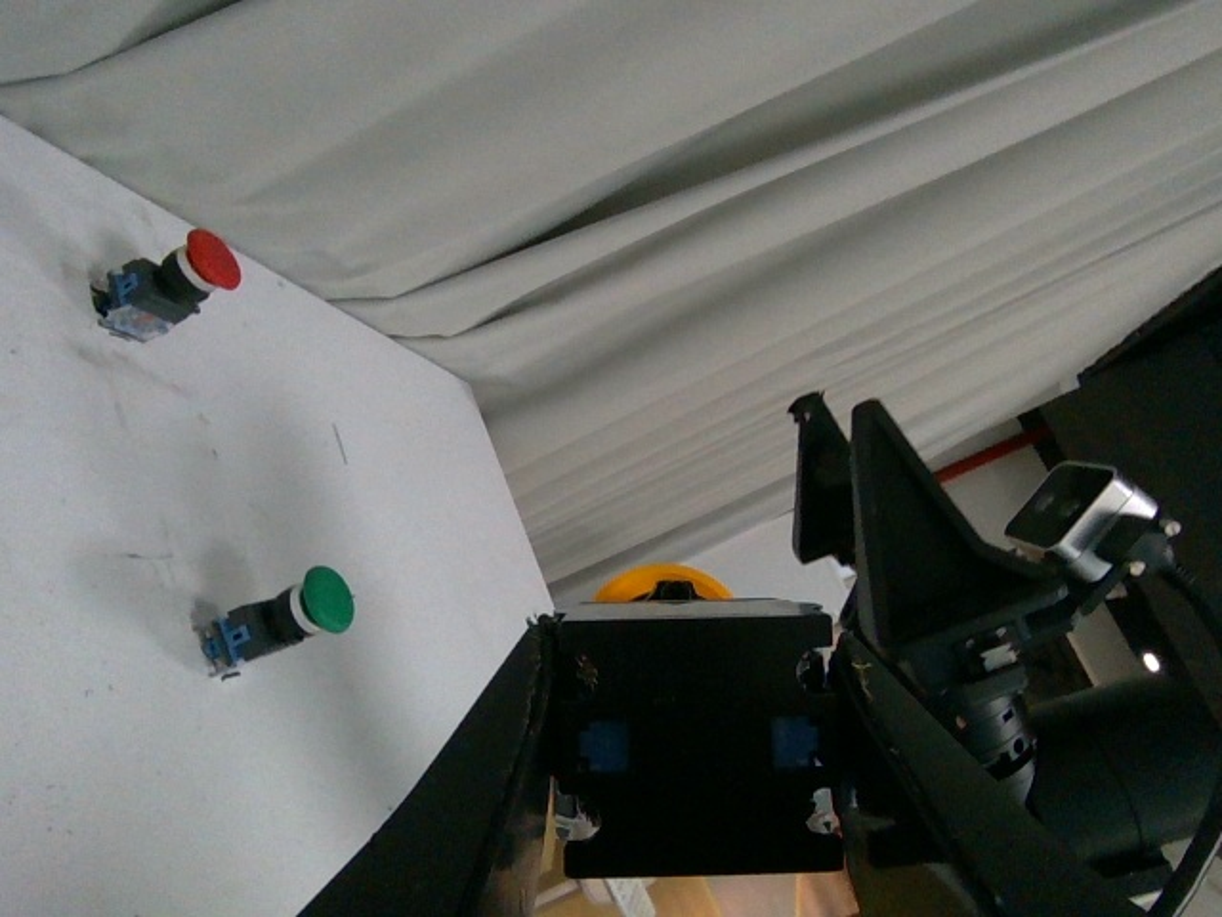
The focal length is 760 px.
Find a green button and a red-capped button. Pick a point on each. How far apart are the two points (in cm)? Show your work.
Green button: pixel (329, 606), depth: about 40.9 cm
Red-capped button: pixel (210, 256), depth: about 43.8 cm
Difference across the image: about 21.3 cm
Depth difference = 43.8 - 40.9 = 2.9 cm
Straight-line distance = sqrt(difference across the image^2 + depth difference^2) = sqrt(21.3^2 + 2.9^2) = 21.5 cm
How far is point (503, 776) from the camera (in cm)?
7.1
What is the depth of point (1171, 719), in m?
0.225
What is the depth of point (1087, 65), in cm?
71.4
